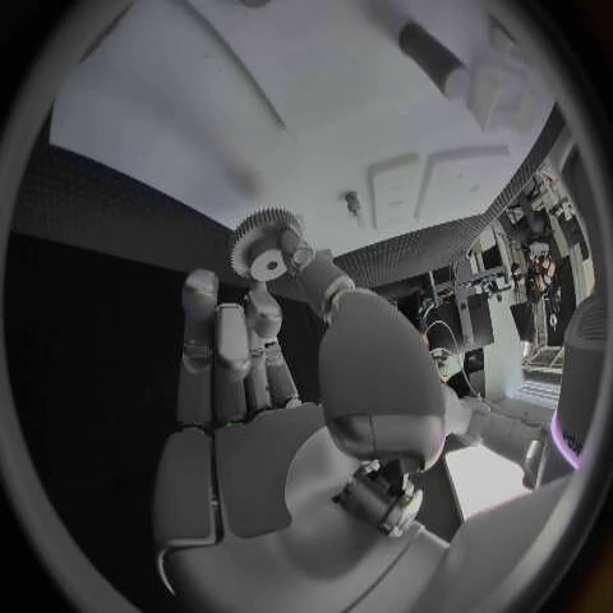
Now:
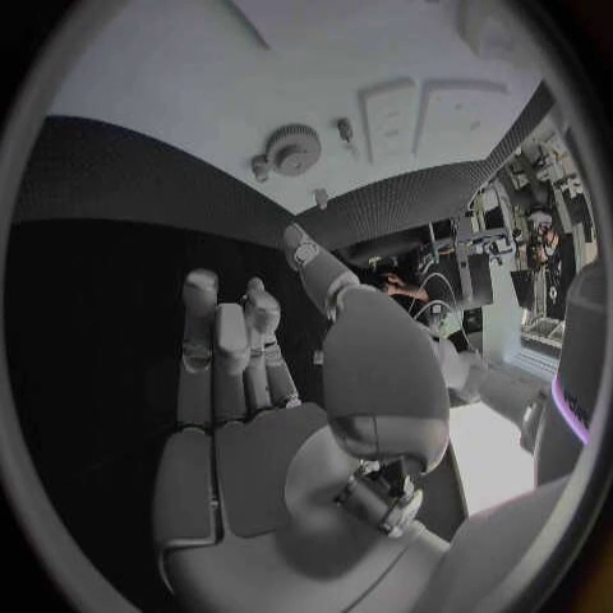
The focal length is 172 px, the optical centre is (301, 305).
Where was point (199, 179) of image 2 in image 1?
[210, 235]
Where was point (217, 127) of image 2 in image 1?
[230, 193]
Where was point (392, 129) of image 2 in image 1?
[397, 199]
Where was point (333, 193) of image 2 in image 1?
[338, 252]
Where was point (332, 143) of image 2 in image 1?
[339, 213]
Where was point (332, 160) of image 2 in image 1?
[338, 226]
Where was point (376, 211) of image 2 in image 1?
[378, 265]
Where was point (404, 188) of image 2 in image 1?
[405, 245]
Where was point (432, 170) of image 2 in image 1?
[433, 229]
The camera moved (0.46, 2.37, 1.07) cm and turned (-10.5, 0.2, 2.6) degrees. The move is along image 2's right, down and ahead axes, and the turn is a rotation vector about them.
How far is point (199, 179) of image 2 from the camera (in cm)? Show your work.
In image 1: (210, 235)
Lens distortion: too large to triangulate
Depth by eye ≈ 16.9 cm
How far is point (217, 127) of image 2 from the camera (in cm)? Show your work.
In image 1: (230, 193)
Lens distortion: too large to triangulate
Depth by eye ≈ 11.1 cm
